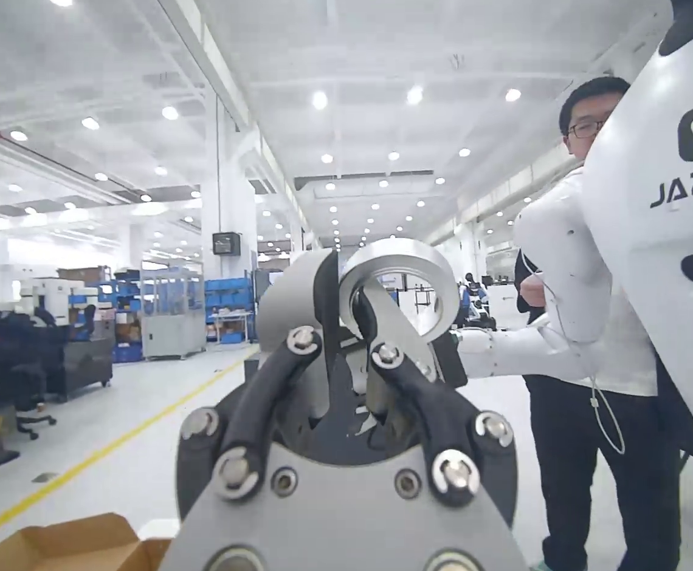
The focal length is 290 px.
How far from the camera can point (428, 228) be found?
10274 millimetres

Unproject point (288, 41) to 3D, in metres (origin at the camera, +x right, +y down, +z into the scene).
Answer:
(-1.317, -5.527, 6.258)

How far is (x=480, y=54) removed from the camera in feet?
21.080

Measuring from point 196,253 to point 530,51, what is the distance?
10.474 m

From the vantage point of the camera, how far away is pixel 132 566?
0.389 metres

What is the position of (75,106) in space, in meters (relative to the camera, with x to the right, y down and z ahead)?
(-7.455, -4.903, 7.259)

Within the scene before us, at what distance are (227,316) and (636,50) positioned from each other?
10.657 m

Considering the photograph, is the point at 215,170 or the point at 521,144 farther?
the point at 521,144

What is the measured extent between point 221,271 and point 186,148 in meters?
4.668

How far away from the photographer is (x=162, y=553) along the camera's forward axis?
1.395ft

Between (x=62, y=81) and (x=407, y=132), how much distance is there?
9393mm

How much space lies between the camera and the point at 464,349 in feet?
1.593

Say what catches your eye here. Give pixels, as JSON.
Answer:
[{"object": "metal ring", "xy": [399, 296]}]

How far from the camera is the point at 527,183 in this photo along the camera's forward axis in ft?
31.919

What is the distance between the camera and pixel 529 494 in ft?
4.960

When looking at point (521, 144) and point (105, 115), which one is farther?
point (521, 144)

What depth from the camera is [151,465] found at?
6.484 ft

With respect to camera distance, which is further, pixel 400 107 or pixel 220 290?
pixel 400 107
